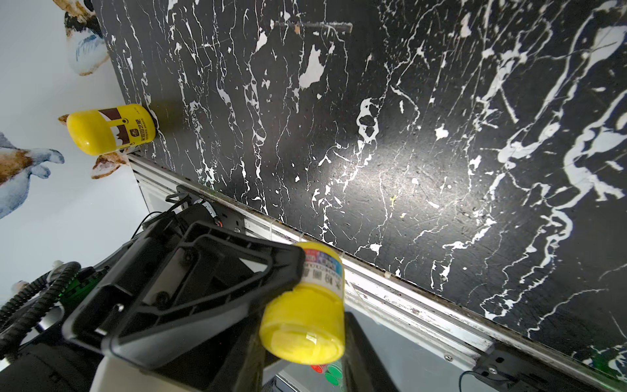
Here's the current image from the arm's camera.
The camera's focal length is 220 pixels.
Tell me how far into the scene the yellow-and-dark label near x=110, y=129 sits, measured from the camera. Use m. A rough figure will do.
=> Roughly 0.39 m.
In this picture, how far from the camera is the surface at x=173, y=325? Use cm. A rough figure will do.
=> The camera is 8 cm from the surface at x=173, y=325.
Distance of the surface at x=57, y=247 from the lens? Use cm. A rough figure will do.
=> 52 cm from the camera.
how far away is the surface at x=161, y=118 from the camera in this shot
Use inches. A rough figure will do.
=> 17 in from the camera.
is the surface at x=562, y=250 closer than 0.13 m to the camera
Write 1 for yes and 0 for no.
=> 0
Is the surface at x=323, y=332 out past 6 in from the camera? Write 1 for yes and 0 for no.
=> 0
